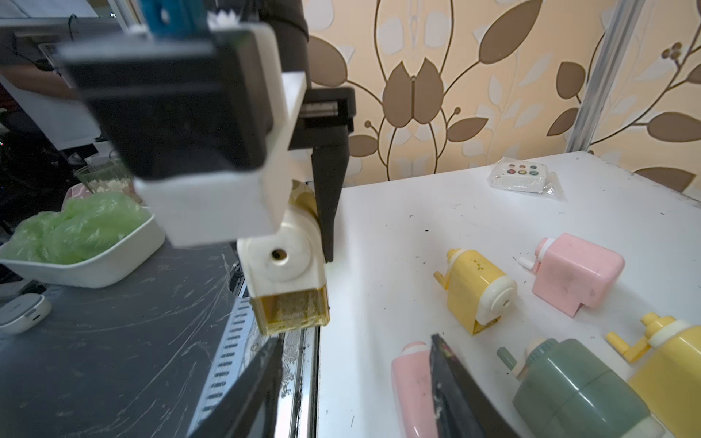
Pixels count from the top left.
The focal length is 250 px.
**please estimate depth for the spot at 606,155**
62.3cm or so.

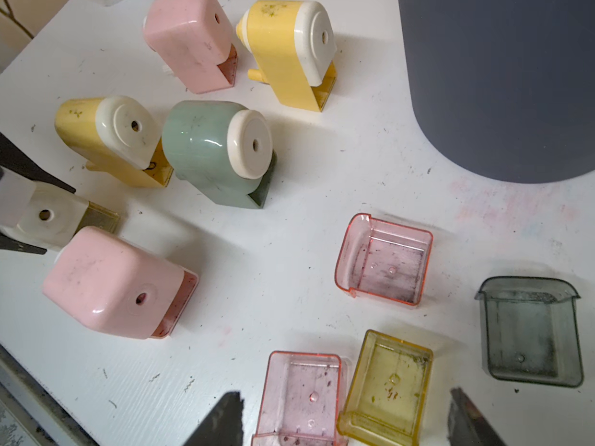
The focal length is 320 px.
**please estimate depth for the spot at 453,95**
19.6cm or so.

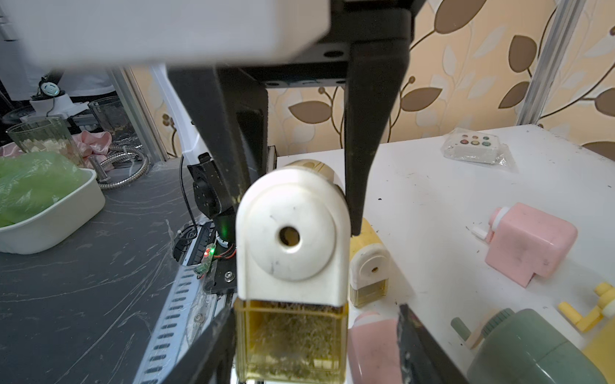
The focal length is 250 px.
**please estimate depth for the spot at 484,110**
67.4cm or so.

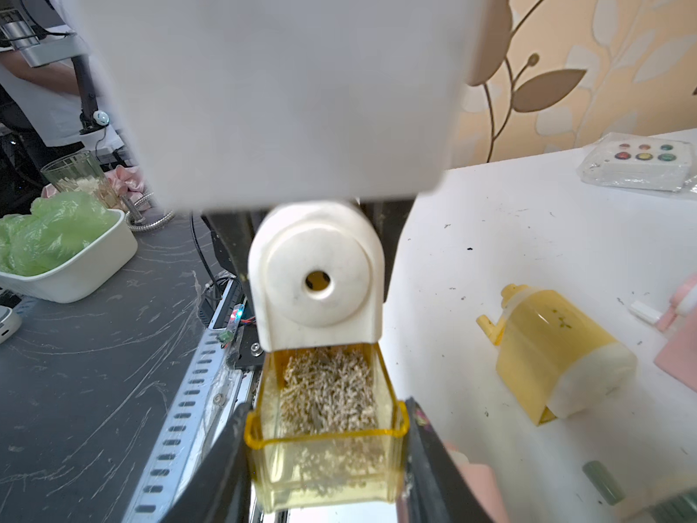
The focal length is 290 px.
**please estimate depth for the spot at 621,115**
55.0cm or so.

